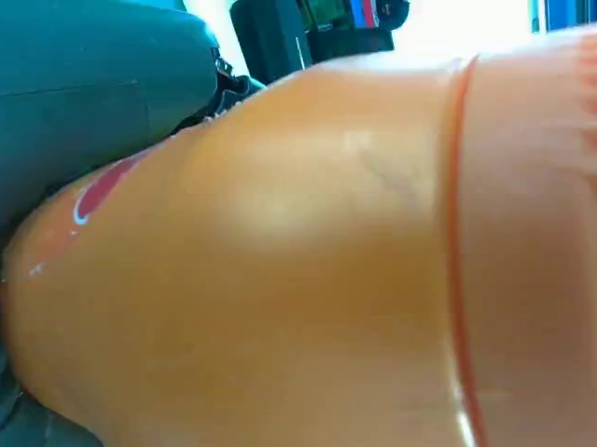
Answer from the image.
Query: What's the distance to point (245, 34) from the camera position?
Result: Maybe 81.6 centimetres.
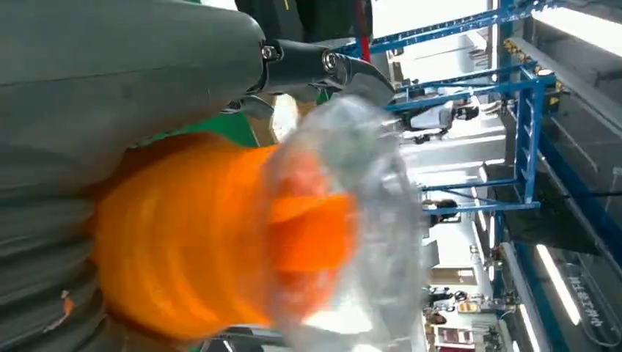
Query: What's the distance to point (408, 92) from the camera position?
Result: Maybe 287.5 centimetres.
